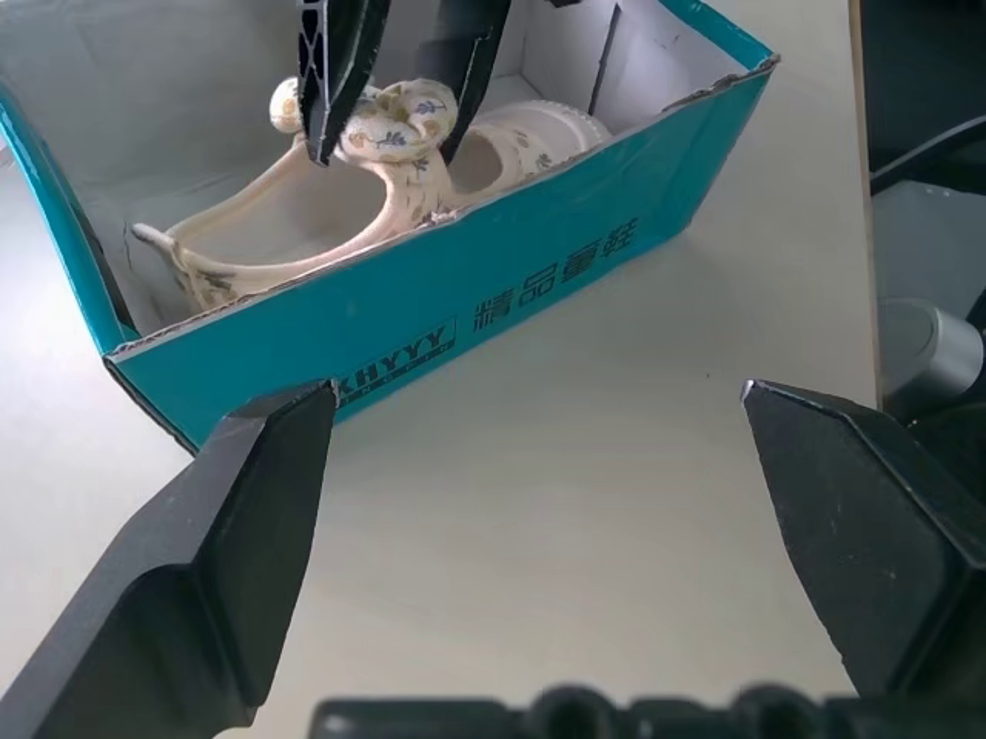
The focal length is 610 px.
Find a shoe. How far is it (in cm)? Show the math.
Position in the image: (385, 168)
Endpoints: (180, 281), (455, 120)
Apparent span = √((455 - 180)² + (281 - 120)²) = 319 px
True span ≈ 10.3 cm
Depth = focal length × true span / apparent span = 610 × 10.3 / 319 = 19.7 cm
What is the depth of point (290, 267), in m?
0.19
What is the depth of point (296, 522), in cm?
8.3
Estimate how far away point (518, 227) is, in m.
0.19
